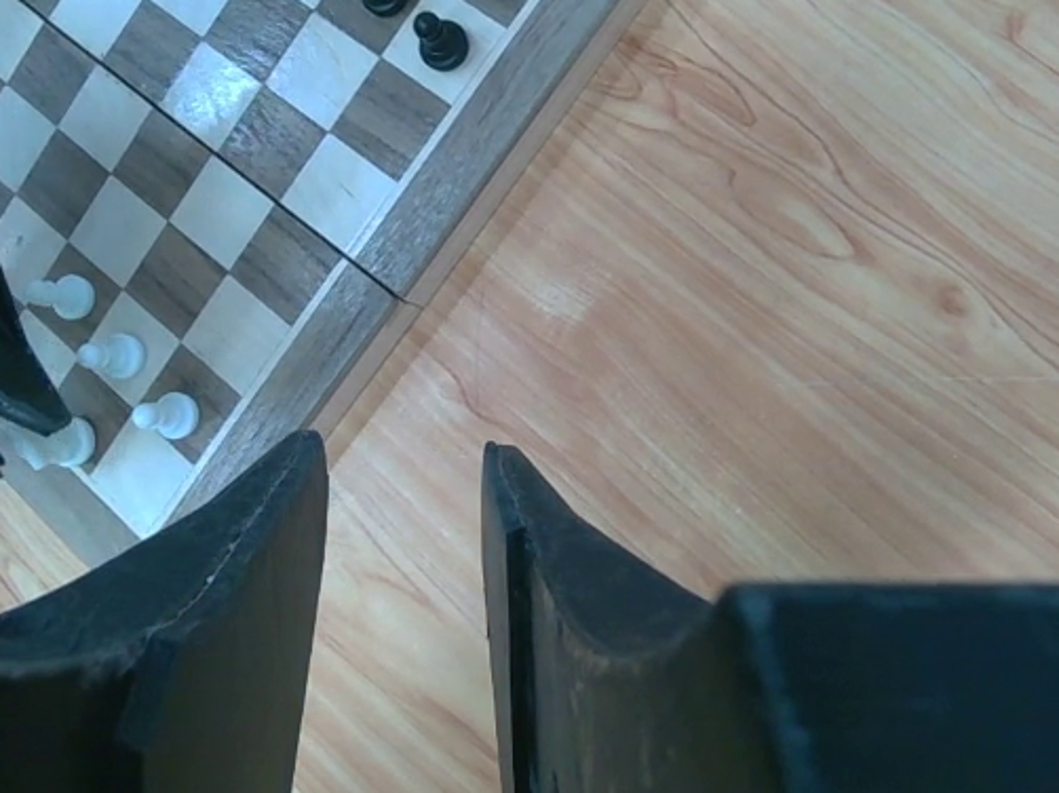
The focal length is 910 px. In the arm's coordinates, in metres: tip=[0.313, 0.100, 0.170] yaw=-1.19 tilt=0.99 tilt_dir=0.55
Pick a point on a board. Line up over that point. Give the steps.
Board: at (212, 144)
Where the gripper would land: (542, 444)
Offset right in the image ≈ -0.109 m
Offset up in the image ≈ 0.104 m
Image right, in the arm's axes = (cos(yaw), sin(yaw)) = (cos(-1.19), sin(-1.19)) = (0.372, -0.928)
Image up, in the arm's axes = (-sin(yaw), cos(yaw)) = (0.928, 0.372)
Move = offset right · image right + offset up · image up = -0.109 · (0.372, -0.928) + 0.104 · (0.928, 0.372) = (0.056, 0.140) m
Goal = tip + move = (0.313, 0.100) + (0.056, 0.140) = (0.369, 0.240) m
Distance to move = √(0.056² + 0.140²) = 0.151 m
Lined up to begin with (within 0.02 m)? 0.151 ≥ 0.02, so no
